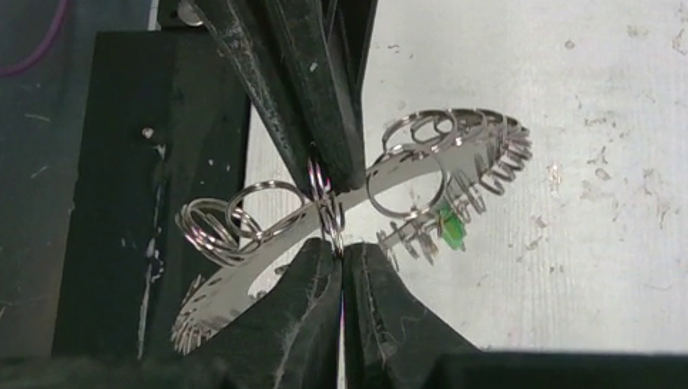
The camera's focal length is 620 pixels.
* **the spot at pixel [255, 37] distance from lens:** 0.139 m
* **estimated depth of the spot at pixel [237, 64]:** 0.140 m
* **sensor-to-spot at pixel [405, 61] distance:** 0.470 m
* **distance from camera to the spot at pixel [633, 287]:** 0.413 m
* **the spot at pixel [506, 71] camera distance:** 0.457 m
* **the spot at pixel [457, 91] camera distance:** 0.458 m
